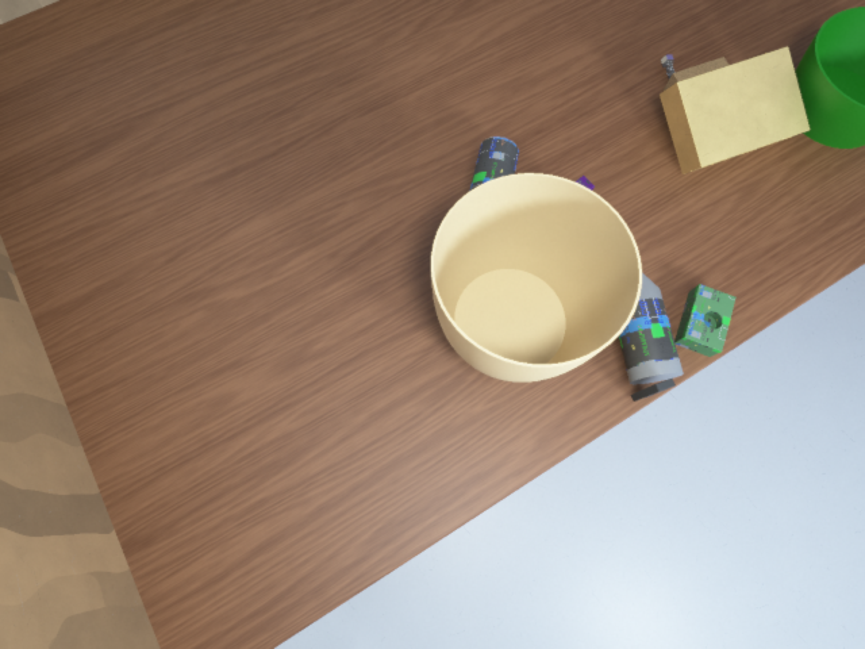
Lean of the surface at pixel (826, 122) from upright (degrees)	12 degrees
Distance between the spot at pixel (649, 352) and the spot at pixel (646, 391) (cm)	4 centimeters
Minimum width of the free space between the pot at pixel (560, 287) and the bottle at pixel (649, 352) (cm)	4 centimeters
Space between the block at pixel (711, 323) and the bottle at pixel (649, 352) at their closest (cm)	2 centimeters
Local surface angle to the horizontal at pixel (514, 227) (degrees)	81 degrees
